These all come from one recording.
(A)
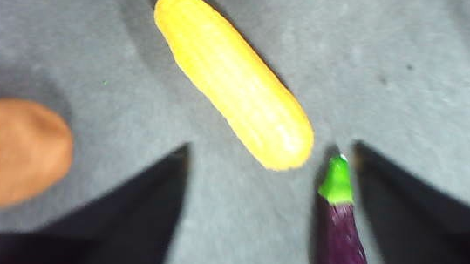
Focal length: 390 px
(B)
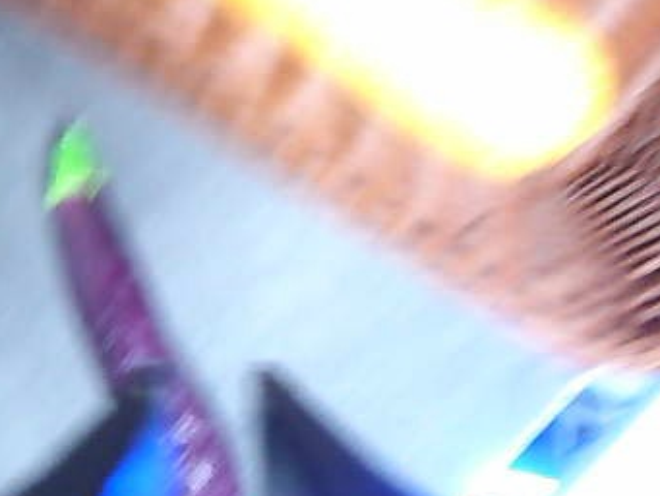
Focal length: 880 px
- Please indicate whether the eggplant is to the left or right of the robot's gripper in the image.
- Left.
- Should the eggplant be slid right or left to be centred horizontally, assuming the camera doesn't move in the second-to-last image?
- Left.
